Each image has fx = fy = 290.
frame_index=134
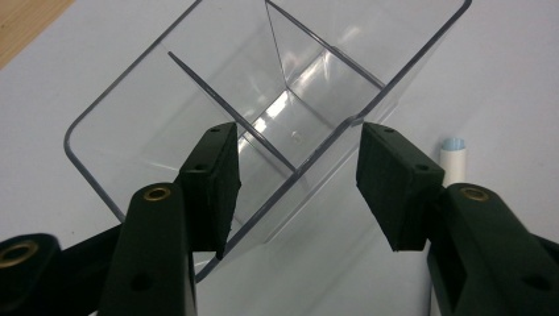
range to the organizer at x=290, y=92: 188mm
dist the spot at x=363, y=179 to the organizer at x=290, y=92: 101mm
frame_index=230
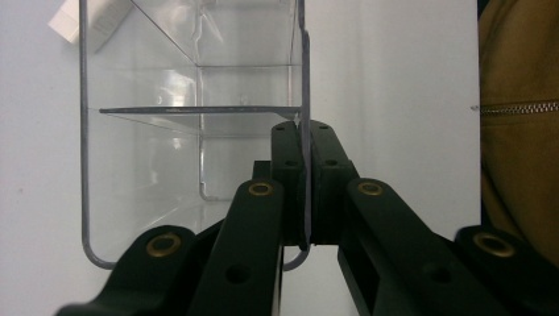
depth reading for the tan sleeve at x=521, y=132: 219mm
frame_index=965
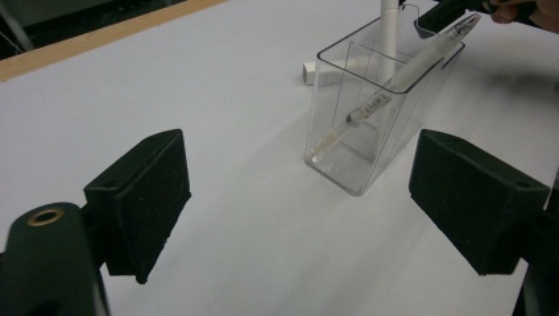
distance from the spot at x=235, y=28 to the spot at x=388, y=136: 339mm
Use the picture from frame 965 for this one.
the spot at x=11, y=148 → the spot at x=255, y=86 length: 241mm
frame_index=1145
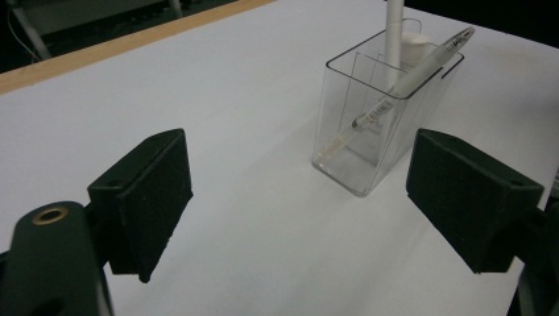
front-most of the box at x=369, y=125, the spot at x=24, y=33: The box at x=369, y=125
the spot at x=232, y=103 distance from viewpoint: 335mm
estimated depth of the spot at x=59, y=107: 324mm
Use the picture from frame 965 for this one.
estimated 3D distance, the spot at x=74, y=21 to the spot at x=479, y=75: 1909mm
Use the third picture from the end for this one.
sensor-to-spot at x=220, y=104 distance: 179mm
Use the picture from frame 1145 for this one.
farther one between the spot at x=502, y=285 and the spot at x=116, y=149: The spot at x=116, y=149
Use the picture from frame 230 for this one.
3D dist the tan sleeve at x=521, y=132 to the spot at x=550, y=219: 69mm
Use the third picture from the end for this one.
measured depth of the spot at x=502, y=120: 229mm
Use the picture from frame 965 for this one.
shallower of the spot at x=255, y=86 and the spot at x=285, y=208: The spot at x=285, y=208
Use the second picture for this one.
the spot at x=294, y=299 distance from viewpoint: 178mm
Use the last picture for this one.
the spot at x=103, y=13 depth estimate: 1570mm
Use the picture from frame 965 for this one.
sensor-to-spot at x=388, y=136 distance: 184mm
